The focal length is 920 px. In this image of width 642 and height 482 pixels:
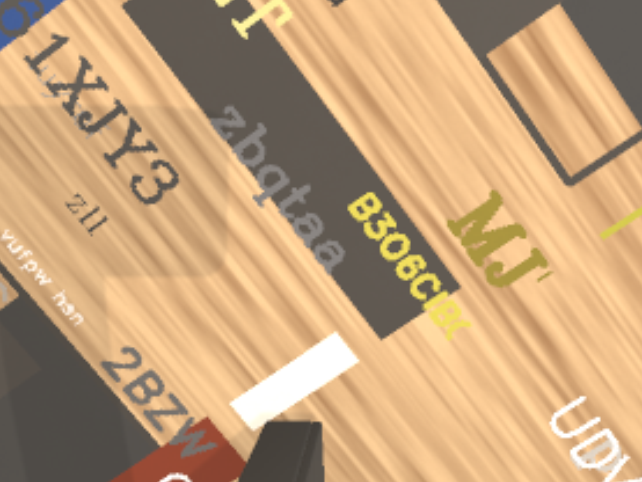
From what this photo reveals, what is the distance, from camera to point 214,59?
0.502 feet

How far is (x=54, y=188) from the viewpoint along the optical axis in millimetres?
164

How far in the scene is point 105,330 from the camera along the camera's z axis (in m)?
0.170

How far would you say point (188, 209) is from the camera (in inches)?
6.35

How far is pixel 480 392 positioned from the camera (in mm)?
162

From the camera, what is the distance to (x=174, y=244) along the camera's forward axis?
164mm

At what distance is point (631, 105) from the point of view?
0.144 meters

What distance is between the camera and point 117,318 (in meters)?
0.169
